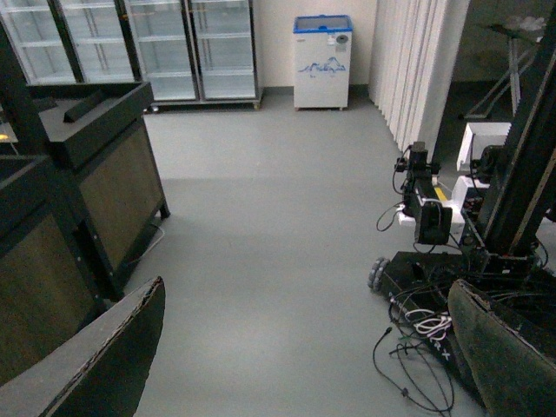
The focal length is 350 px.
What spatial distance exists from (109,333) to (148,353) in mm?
18

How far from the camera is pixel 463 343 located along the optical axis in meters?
0.093

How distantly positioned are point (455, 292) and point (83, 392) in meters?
0.094

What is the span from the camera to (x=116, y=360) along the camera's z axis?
0.075 metres

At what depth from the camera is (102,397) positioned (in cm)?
7.1

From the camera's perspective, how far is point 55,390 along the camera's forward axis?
2.37 inches

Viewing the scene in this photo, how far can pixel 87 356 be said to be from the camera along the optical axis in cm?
6.8

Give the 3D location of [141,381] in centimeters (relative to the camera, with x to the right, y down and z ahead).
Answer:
(-3.5, 4.3, 8.7)

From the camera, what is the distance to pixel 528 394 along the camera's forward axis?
7.3 cm

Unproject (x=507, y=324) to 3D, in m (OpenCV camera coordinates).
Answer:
(0.053, 0.026, 0.079)

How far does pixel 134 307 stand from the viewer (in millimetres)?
82

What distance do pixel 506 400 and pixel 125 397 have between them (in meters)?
0.088

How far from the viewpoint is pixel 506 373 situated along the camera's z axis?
0.079m

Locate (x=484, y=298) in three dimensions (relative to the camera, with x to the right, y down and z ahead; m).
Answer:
(0.053, 0.022, 0.088)

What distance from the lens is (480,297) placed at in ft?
0.289

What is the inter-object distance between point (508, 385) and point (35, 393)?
0.319ft
